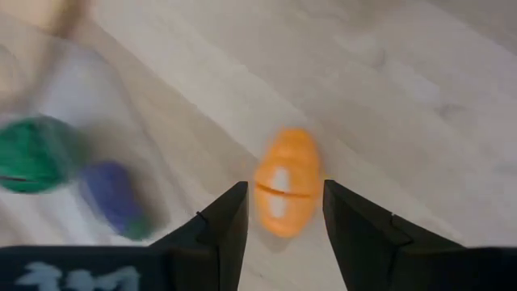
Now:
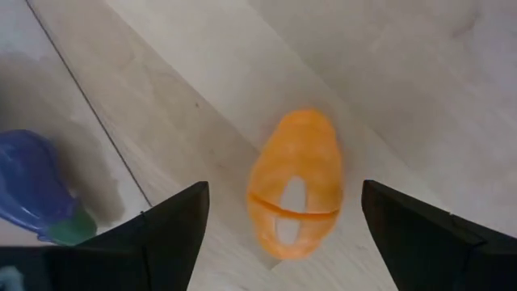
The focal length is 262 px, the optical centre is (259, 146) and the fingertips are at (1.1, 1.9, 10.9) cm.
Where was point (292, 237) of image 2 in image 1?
[282, 211]
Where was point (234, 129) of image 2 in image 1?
[242, 147]
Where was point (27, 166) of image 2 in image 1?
[115, 184]
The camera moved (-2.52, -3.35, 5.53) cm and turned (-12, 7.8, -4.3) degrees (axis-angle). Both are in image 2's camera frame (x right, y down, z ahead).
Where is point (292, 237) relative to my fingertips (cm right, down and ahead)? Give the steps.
In image 1: (282, 211)
Lens distortion: small
Corrected for the turn = (282, 211) rotated by (12, -7.8, 4.3) degrees = (243, 155)
Disparity in y = 155 − 237 = -82 px
Pixels from centre = 155 − 146 = 9 px
Depth = (focal length × move down − pixels from centre × move ahead) / disparity = (262 × (-3.35) − 9 × 5.53) / (-82) = (-877.7 − 49.77) / (-82) = -927.47 / (-82) = 11.3 cm
Right of the camera = (x − centre x) × depth / focal length = (292 − 259) × 11.3 / 262 = 1.4 cm
Down from the camera = (y − centre y) × depth / focal length = (237 − 146) × 11.3 / 262 = 3.9 cm
From the fingertips = (right, down, depth) − fingertips = (1.4, 3.9, 11.3) − (1.1, 1.9, 10.9) = (0.3, 2.0, 0.4) cm
Between the fingers? no
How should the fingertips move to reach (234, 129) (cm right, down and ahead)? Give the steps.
In image 1: (242, 147)
Lens distortion: small
Corrected for the turn = (242, 147) rotated by (12, -7.8, 4.3) degrees = (207, 88)
Disparity in y = 88 − 129 = -41 px
Pixels from centre = 88 − 146 = -58 px
Depth = (focal length × move down − pixels from centre × move ahead) / disparity = (262 × (-3.35) − (-58) × 5.53) / (-41) = (-877.7 − (-320.74)) / (-41) = -556.96 / (-41) = 13.6 cm
Right of the camera = (x − centre x) × depth / focal length = (234 − 259) × 13.6 / 262 = -1.3 cm
Down from the camera = (y − centre y) × depth / focal length = (129 − 146) × 13.6 / 262 = -0.9 cm
From the fingertips = (right, down, depth) − fingertips = (-1.3, -0.9, 13.6) − (1.1, 1.9, 10.9) = (-2.4, -2.8, 2.7) cm
Between the fingers? no
